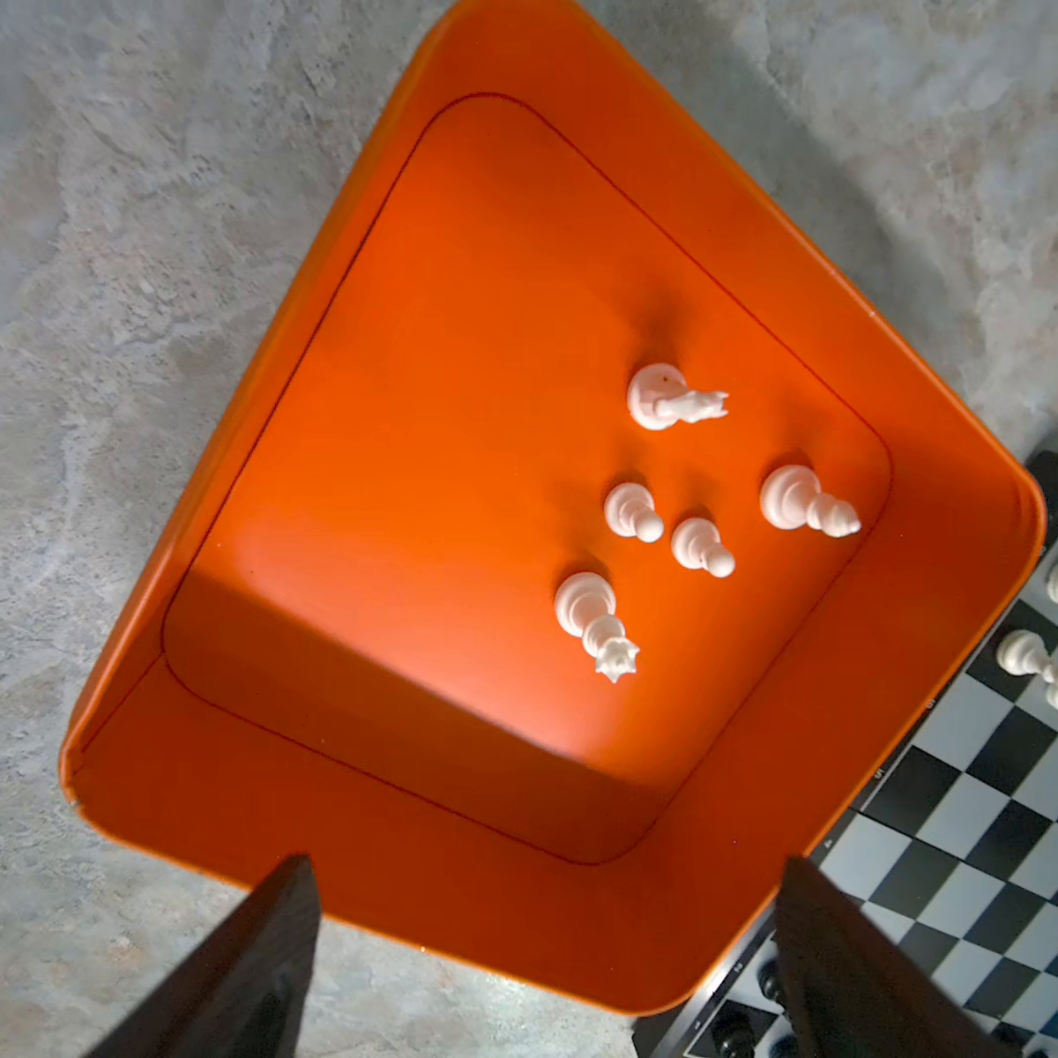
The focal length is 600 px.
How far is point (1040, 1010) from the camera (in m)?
0.299
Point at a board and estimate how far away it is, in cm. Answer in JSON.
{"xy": [1024, 850], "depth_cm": 26.0}
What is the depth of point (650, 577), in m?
0.200
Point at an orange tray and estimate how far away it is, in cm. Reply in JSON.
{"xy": [342, 696], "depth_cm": 19.1}
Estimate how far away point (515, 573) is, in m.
0.190
